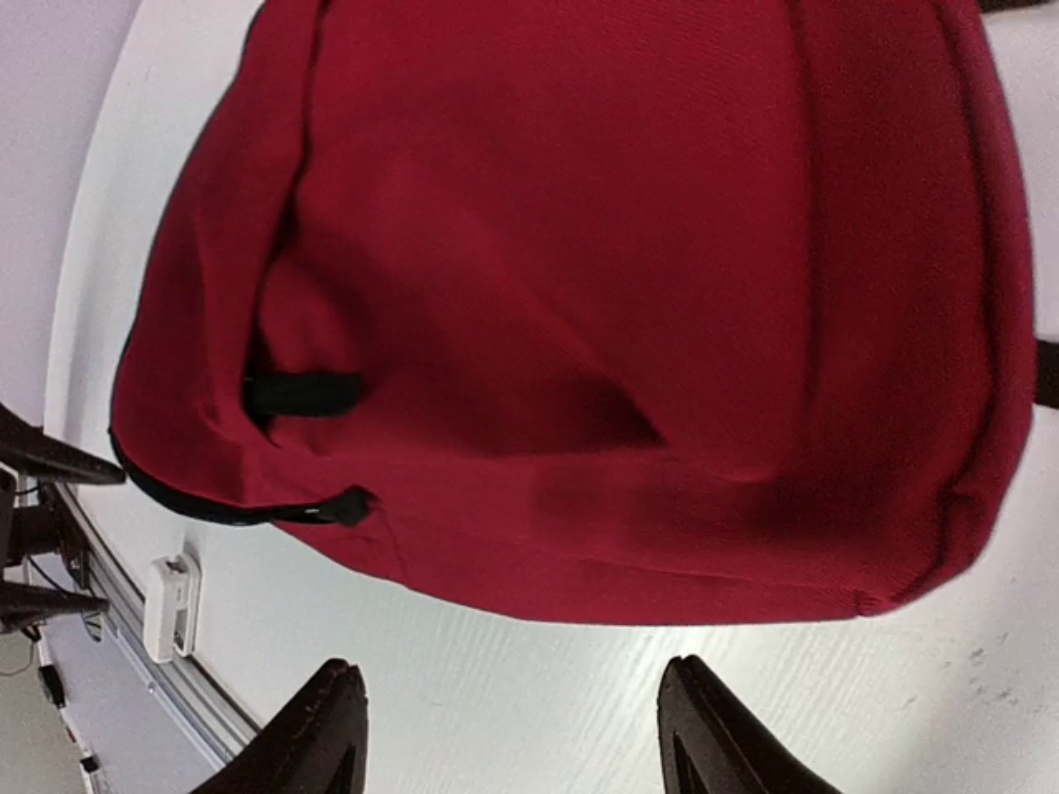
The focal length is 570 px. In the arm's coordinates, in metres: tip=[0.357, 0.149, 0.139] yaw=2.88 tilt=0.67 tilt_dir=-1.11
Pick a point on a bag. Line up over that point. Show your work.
Bag: pixel (450, 265)
Spot straight below the gripper: (688, 528)
Gap right in the picture ≈ -0.032 m
Gap up in the picture ≈ 0.082 m
Picture right, in the arm's axes = (cos(yaw), sin(yaw)) = (cos(2.88), sin(2.88)) = (-0.966, 0.259)
Picture up, in the arm's axes = (-sin(yaw), cos(yaw)) = (-0.259, -0.966)
Move = gap right * picture right + gap up * picture up = -0.032 * (-0.966, 0.259) + 0.082 * (-0.259, -0.966) = (0.010, -0.088) m
New position = tip + move = (0.357, 0.149) + (0.010, -0.088) = (0.367, 0.061) m
Length of the move = sqrt(0.010^2 + (-0.088)^2) = 0.089 m
Lined up before moving (within 0.02 m)? 0.089 >= 0.02, so no
